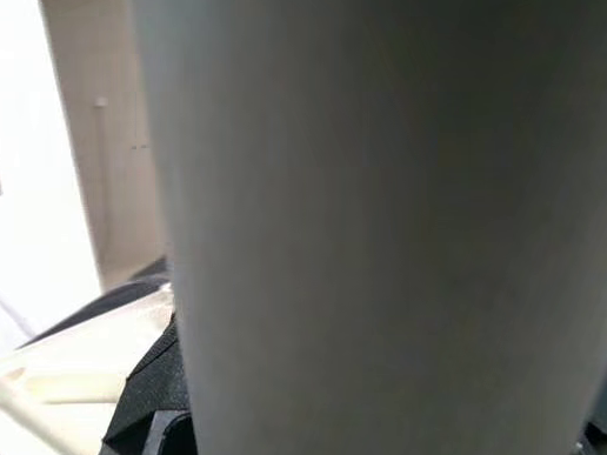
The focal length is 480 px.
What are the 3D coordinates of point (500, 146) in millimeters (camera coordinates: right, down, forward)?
(18, -7, 43)

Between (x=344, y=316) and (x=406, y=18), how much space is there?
0.097ft

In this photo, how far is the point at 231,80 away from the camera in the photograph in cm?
4.5

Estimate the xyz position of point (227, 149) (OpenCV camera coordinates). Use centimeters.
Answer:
(-0.8, -0.8, 4.8)

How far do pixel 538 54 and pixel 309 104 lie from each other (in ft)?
0.066

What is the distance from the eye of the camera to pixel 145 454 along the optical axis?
6.2cm

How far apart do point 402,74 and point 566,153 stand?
0.056 feet

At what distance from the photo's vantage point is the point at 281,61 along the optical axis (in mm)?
43

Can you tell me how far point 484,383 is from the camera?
0.053 metres

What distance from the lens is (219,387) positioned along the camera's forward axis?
2.39 inches

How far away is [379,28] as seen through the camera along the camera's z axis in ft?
0.133

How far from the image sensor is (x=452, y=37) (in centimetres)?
4.0

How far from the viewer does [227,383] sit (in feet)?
0.196

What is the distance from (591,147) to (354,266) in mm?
25

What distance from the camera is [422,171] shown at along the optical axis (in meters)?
0.044

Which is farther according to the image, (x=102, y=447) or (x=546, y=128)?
(x=102, y=447)

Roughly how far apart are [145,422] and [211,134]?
0.043 m

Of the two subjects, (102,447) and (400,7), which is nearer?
(400,7)

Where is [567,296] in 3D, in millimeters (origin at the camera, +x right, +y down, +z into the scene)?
(28, 7, 50)
